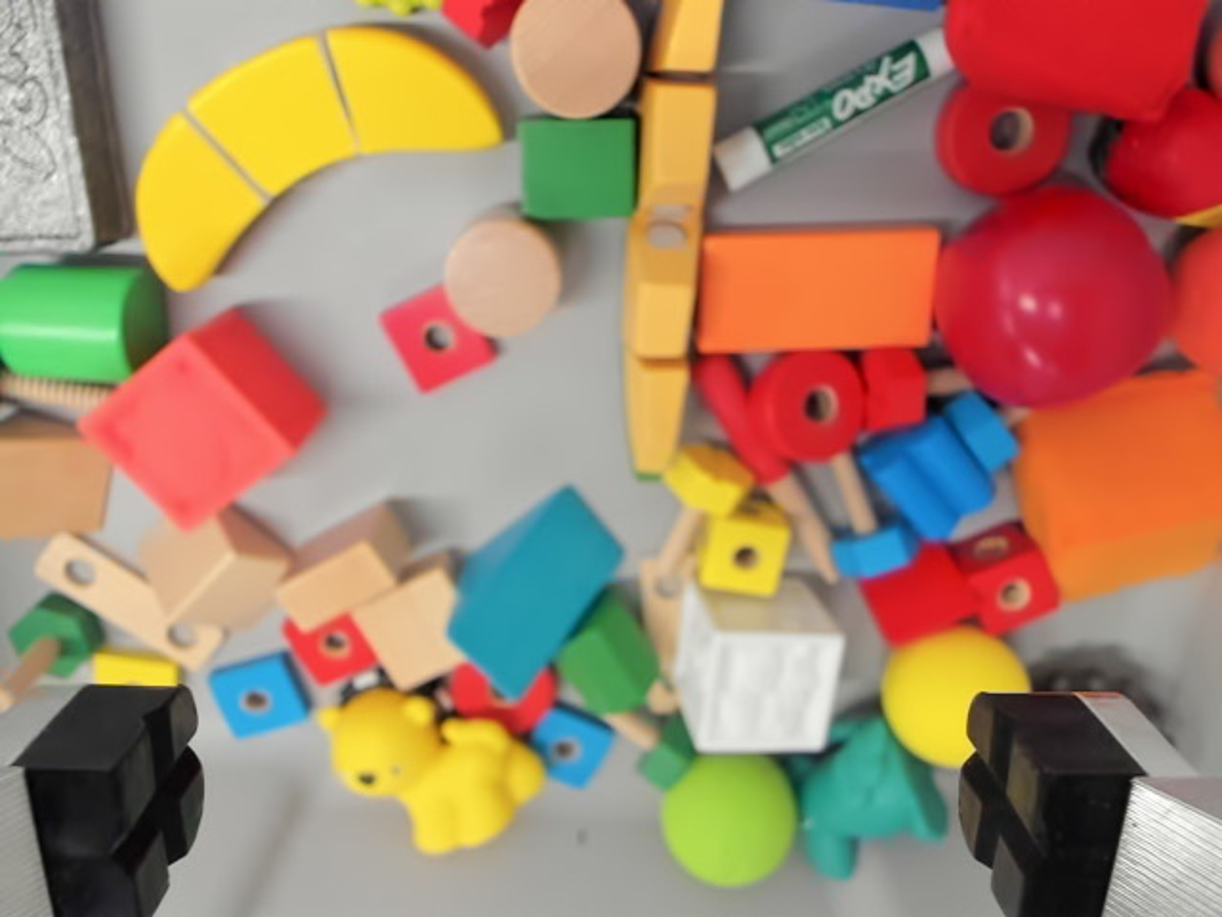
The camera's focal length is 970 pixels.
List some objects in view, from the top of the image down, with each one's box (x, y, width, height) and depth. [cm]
round wooden block: [510, 0, 132, 118]; 32.3 cm
green Expo marker: [714, 29, 241, 162]; 35.9 cm
teal wooden block: [517, 117, 121, 103]; 34.7 cm
red ball: [936, 187, 236, 220]; 33.2 cm
round wooden block: [445, 216, 116, 122]; 35.0 cm
orange rectangular block: [697, 225, 242, 128]; 37.7 cm
green cylinder block: [0, 266, 168, 116]; 35.2 cm
red cube: [78, 309, 247, 220]; 35.2 cm
red cube: [859, 348, 67, 84]; 37.9 cm
orange rectangular block: [1014, 373, 208, 227]; 39.3 cm
orange rectangular block: [0, 415, 111, 124]; 39.4 cm
teal wooden block: [449, 487, 173, 212]; 39.6 cm
red cube: [951, 523, 109, 111]; 41.0 cm
red cube: [859, 544, 117, 102]; 40.8 cm
white textured cube: [676, 579, 168, 174]; 39.1 cm
green cylinder block: [10, 594, 95, 82]; 41.7 cm
red cube: [283, 613, 95, 73]; 43.5 cm
yellow ball: [882, 627, 149, 141]; 40.6 cm
yellow animal figurine: [319, 688, 227, 166]; 42.5 cm
lime green ball: [661, 757, 137, 131]; 41.9 cm

